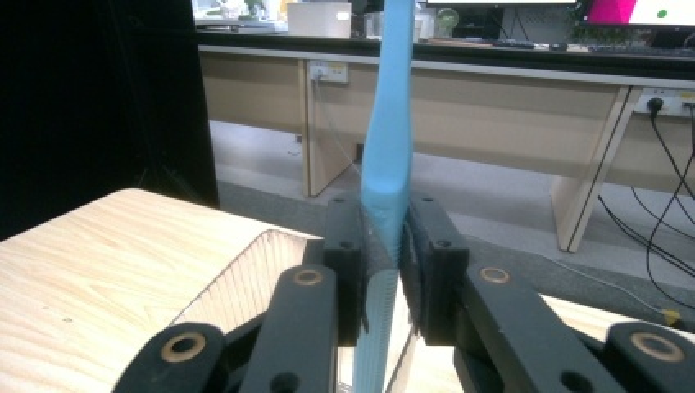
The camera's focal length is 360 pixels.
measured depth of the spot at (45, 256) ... 382 millimetres
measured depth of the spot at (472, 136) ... 1367 millimetres
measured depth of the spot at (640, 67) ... 738 millimetres
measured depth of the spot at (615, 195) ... 1790 millimetres
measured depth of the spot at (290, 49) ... 1100 millimetres
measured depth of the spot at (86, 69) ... 1082 millimetres
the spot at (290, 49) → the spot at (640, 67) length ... 884 millimetres
